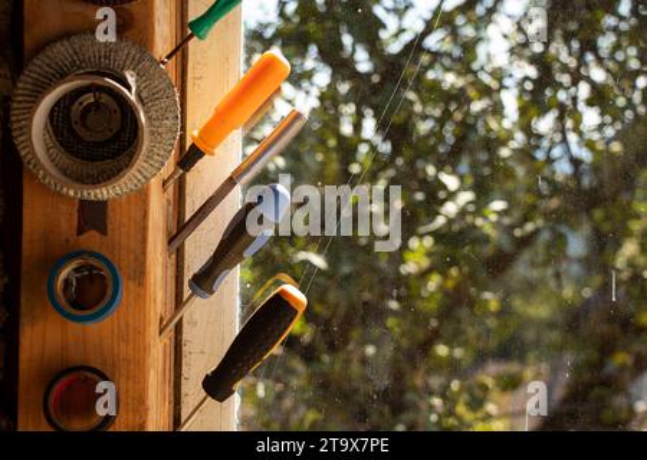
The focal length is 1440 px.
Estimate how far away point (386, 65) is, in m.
1.451
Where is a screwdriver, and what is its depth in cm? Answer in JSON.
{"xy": [235, 247], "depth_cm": 132.6}
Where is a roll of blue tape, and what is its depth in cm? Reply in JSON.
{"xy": [85, 286], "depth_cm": 131.4}
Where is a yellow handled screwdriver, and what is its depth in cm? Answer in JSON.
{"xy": [252, 345], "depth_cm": 130.4}
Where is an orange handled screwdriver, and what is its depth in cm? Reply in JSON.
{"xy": [235, 109], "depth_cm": 133.6}
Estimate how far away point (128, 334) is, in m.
1.300
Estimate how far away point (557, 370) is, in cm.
143.2
